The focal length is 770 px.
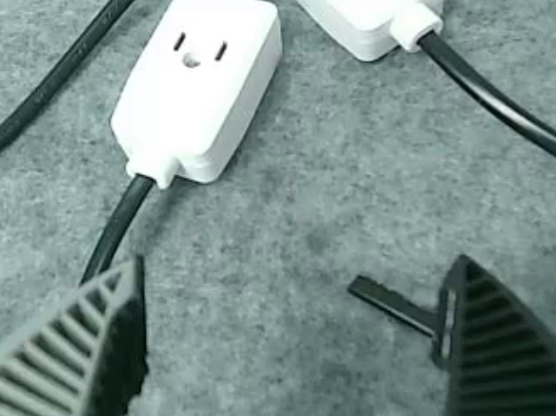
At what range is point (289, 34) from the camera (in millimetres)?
214

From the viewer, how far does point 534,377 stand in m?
0.100

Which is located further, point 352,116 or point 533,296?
point 352,116

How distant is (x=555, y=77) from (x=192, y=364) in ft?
0.377

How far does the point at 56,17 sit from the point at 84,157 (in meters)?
0.052

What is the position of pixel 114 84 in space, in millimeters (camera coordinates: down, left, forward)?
(-36, 47, 216)

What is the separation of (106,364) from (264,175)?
102 mm

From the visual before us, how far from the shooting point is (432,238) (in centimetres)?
18.4

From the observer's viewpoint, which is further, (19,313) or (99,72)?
(99,72)

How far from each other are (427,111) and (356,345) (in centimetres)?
6.3

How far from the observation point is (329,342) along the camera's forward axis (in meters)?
0.177

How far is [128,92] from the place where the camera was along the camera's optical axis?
0.617 ft

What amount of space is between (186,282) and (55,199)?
4.5 cm

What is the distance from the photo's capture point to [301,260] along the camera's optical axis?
0.609ft

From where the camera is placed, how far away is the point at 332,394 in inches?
6.77

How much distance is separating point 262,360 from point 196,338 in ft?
0.054

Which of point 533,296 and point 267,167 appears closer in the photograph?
point 533,296

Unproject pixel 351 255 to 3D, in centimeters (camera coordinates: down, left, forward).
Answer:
(1.1, -1.7, 18.5)

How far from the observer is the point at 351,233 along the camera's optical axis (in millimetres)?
187

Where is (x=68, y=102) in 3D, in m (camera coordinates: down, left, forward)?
(-0.030, 0.060, 0.215)

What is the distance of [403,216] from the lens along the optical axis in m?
0.187
